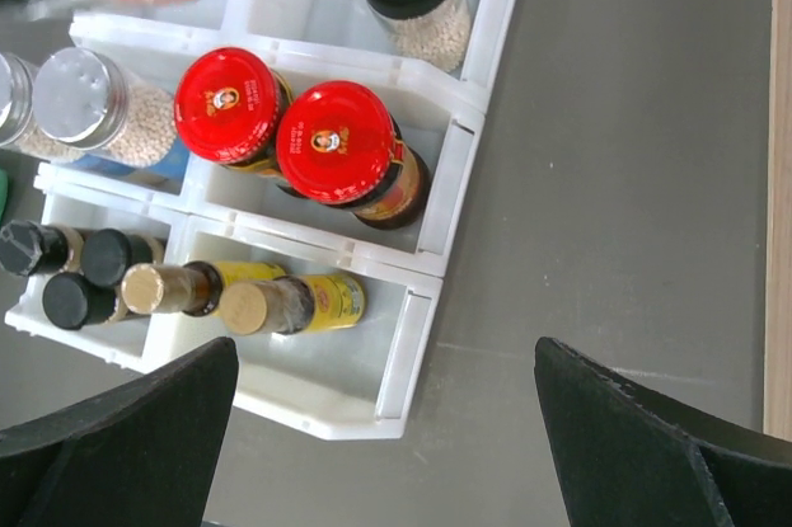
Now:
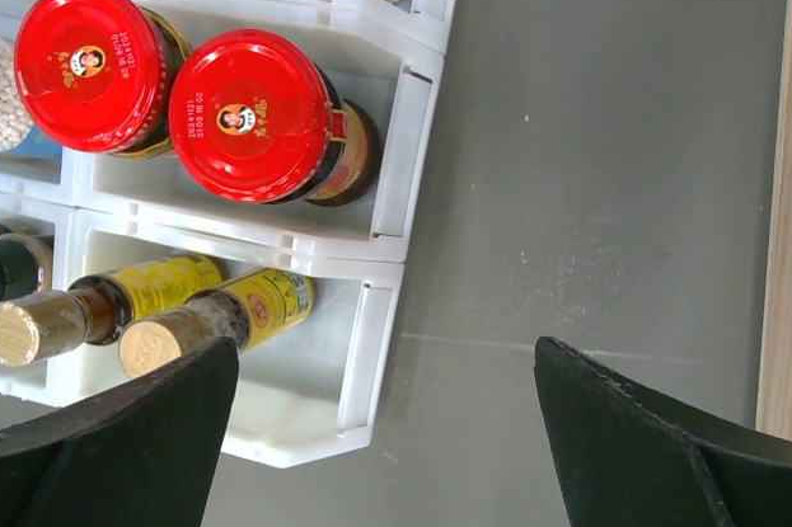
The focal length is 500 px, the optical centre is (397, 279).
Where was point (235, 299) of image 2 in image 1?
[306, 284]
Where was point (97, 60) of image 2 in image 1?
[232, 98]
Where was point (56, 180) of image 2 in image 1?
[177, 193]
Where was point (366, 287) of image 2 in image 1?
[410, 294]
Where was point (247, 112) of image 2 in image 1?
[334, 136]
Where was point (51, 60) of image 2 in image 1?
[201, 97]
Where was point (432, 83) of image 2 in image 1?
[474, 134]
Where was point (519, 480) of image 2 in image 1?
[537, 487]
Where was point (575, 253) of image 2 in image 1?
[591, 279]
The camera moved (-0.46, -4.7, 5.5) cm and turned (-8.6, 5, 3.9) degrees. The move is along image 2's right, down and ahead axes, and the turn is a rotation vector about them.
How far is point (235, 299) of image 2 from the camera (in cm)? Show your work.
In image 1: (306, 284)
Lens distortion: small
With the camera's turn undone = (306, 284) rotated by (8.6, -5, -3.9) degrees = (257, 216)
Shift in y = 216 - 299 = -83 px
Pixels from centre = 216 - 279 = -63 px
Depth = (focal length × move down - pixels from centre × move ahead) / shift = (500 × (-4.7) - (-63) × 5.5) / (-83) = (-2350 - (-346.5)) / (-83) = -2003.5 / (-83) = 24.1 cm
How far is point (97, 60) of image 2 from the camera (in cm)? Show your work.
In image 1: (232, 98)
Lens distortion: small
With the camera's turn undone = (232, 98) rotated by (8.6, -5, -3.9) degrees = (152, 14)
Shift in x = 152 - 97 = 55 px
Pixels from centre = 152 - 397 = -245 px
Depth = (focal length × move right - pixels from centre × move ahead) / shift = (500 × (-0.46) - (-245) × 5.5) / 55 = (-230 - (-1347.5)) / 55 = 1117.5 / 55 = 20.3 cm
